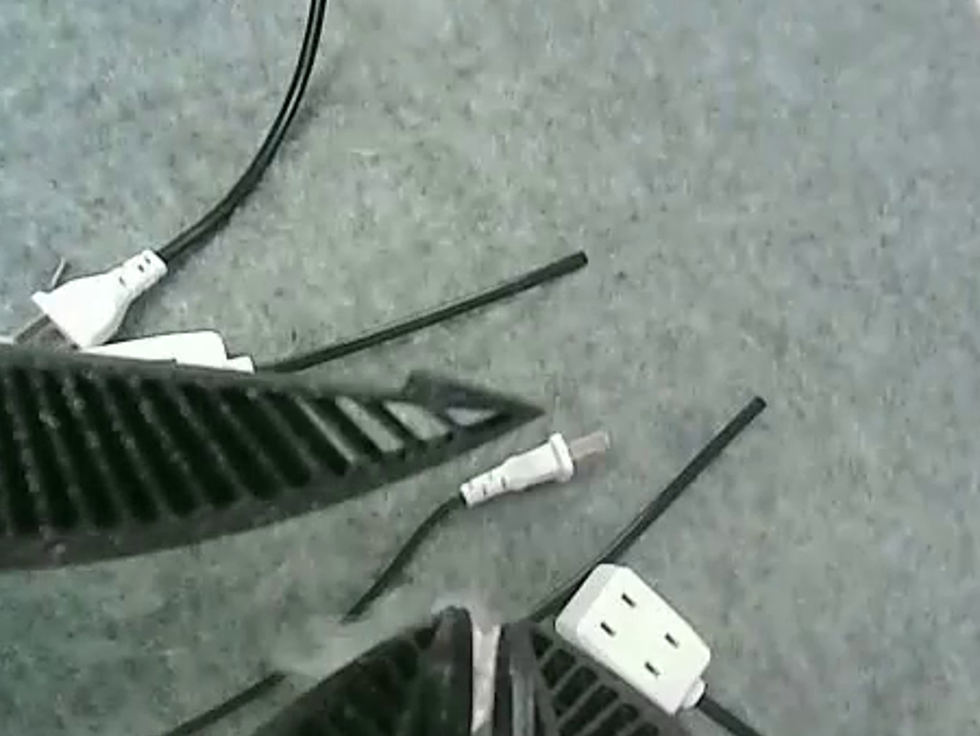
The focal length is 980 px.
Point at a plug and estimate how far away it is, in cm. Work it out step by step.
Position in the image: (615, 619)
Opposite edges: (578, 591), (702, 679)
Size in pixels = sqrt((702 - 578)^2 + (679 - 591)^2) = 152 px
Physical size: about 5.2 cm
Depth = focal length * physical size / size in pixels = 980 * 5.2 / 152 = 33.5 cm
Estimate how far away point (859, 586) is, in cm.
37.6
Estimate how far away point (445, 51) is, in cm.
36.5
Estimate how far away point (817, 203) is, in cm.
40.2
